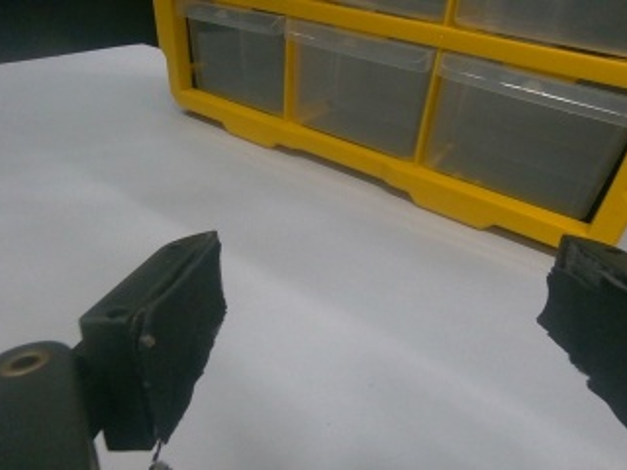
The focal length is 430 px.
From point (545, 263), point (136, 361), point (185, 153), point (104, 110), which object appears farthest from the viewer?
point (104, 110)

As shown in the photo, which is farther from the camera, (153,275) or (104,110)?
(104,110)

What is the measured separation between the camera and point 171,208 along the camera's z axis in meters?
0.289

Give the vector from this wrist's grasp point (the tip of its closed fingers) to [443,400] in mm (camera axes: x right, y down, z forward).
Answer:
(40, 63, 67)

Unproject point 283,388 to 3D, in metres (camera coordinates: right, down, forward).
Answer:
(-0.013, 0.065, 0.181)

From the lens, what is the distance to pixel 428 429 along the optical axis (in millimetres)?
168

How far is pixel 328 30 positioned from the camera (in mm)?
296

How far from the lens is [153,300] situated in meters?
0.070

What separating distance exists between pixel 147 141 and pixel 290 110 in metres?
0.125

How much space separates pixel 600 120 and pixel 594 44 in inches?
1.56

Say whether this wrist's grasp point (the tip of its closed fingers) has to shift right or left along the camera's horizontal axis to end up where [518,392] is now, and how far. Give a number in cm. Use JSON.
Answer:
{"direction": "right", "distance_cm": 7.5}

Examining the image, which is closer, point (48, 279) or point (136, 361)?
point (136, 361)

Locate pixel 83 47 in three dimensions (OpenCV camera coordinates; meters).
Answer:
(-0.311, -0.254, 0.596)

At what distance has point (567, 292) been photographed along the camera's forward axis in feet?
0.286

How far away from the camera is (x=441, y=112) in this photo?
27.8 cm

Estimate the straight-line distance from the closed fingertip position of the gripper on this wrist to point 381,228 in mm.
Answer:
175

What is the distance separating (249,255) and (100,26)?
53.3 centimetres

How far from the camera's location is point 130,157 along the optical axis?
34.3 cm

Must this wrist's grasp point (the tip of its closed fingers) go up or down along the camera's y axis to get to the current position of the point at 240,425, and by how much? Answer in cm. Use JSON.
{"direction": "down", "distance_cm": 6.6}

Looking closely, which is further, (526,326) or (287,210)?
(287,210)

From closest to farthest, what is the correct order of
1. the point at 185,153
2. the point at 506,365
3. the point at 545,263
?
the point at 506,365
the point at 545,263
the point at 185,153

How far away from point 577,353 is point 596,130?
0.193 meters

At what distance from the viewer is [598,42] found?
0.211 m

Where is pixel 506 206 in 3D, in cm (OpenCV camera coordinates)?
(12.6, -1.8, 26.8)

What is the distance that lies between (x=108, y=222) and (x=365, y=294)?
0.166 metres

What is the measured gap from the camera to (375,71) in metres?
0.292

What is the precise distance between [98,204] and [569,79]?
29.5cm
